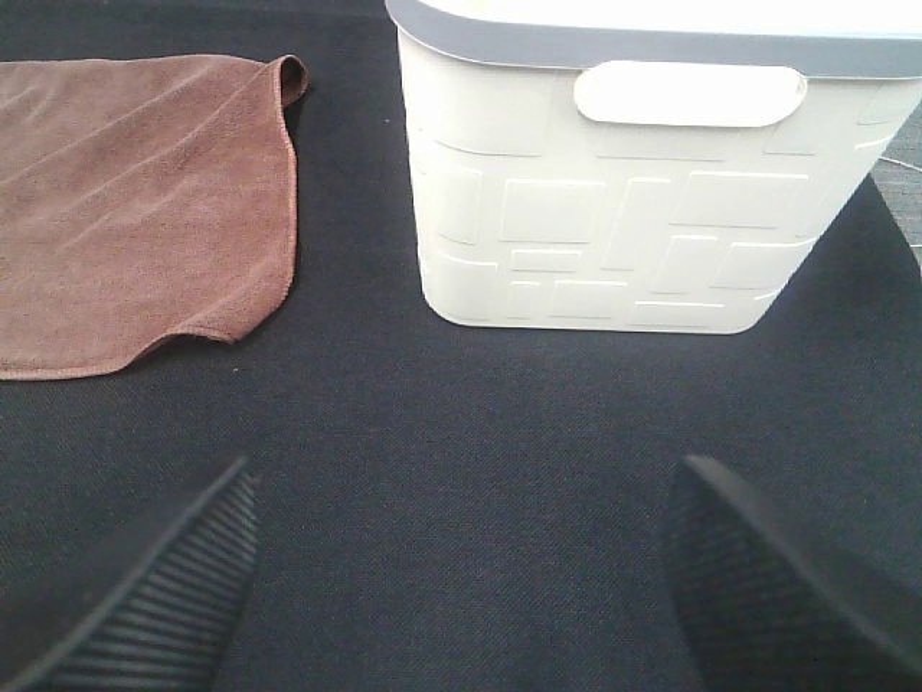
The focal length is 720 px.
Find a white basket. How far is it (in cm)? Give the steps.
Location: (634, 189)
Opposite edges: (409, 167), (872, 167)
Apparent size = 872 - 409 = 463 px
Actual size ≈ 21.3 cm
Depth = focal length · actual size / apparent size = 720 · 21.3 / 463 = 33.1 cm
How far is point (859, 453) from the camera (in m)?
0.405
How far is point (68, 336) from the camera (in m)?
0.423
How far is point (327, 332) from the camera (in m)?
0.437
